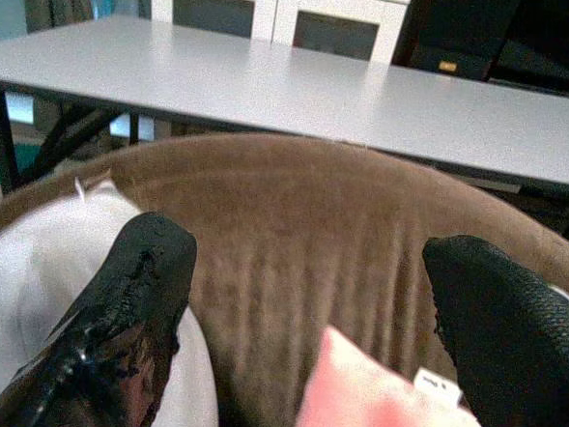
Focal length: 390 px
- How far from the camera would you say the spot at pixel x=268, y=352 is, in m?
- 0.408 metres.
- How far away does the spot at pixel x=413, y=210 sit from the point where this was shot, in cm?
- 43.5 centimetres.
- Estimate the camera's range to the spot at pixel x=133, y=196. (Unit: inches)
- 15.9 inches.
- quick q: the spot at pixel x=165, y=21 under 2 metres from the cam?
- Yes.
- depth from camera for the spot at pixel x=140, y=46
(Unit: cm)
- 87.5 centimetres.
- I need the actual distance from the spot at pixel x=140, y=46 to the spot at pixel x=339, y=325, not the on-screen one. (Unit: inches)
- 30.6 inches.
